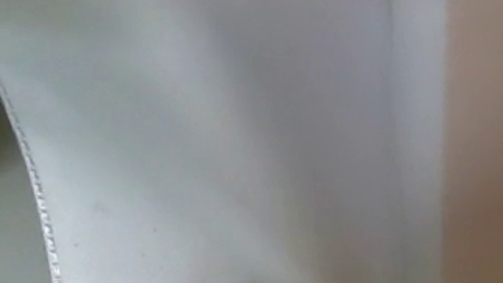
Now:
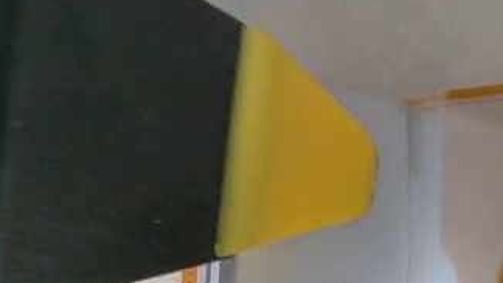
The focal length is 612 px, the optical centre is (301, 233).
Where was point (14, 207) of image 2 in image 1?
out of view
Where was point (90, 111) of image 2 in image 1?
out of view
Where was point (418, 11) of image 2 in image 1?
out of view
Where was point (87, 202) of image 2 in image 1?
out of view
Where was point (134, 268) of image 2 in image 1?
moved
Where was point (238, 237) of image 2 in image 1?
moved
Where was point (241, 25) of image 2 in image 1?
moved
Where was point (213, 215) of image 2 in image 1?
moved
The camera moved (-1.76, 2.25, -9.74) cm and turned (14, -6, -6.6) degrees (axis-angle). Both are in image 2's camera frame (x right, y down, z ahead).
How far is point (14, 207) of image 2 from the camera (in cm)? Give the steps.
Match in image 1: out of view, so can't triangulate
Depth ≈ 8.7 cm
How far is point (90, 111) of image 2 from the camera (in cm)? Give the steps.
Match in image 1: out of view, so can't triangulate
Depth ≈ 8.9 cm
